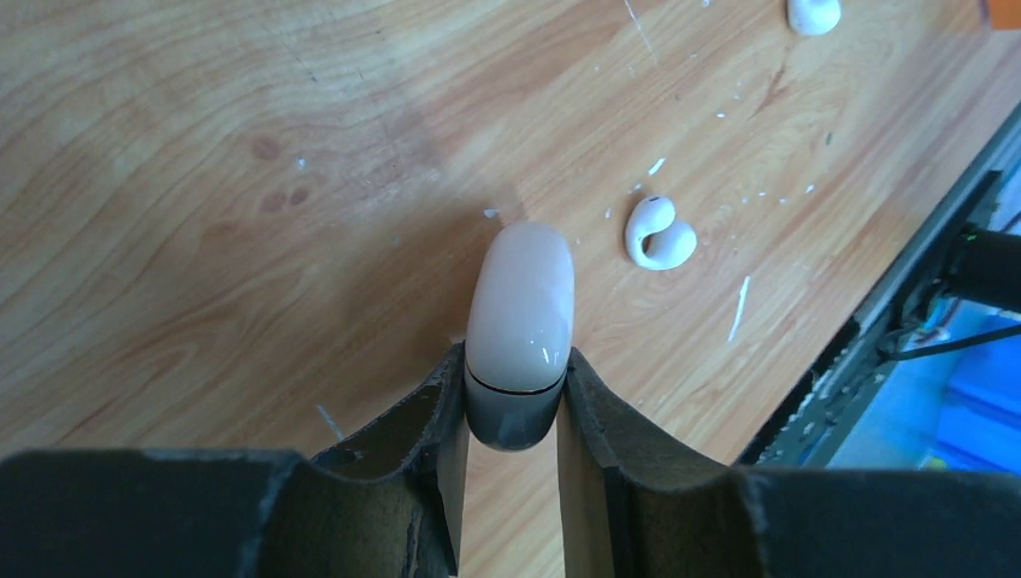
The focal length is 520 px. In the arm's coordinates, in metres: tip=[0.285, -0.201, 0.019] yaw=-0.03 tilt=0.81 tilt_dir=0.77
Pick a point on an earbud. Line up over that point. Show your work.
Earbud: pixel (654, 223)
Going straight down, the gripper lands at: (491, 340)
Gap right in the picture ~ 0.060 m
Gap up in the picture ~ 0.031 m
Picture right, in the arm's axes = (cos(yaw), sin(yaw)) = (cos(-0.03), sin(-0.03)) = (1.000, -0.030)
Picture up, in the arm's axes = (-sin(yaw), cos(yaw)) = (0.030, 1.000)
Move = gap right * picture right + gap up * picture up = 0.060 * (1.000, -0.030) + 0.031 * (0.030, 1.000) = (0.061, 0.029) m
Target = tip + move = (0.285, -0.201) + (0.061, 0.029) = (0.346, -0.172) m
Distance to move = sqrt(0.061**2 + 0.029**2) = 0.068 m
Lined up before moving (within 0.02 m)? 0.068 >= 0.02, so no
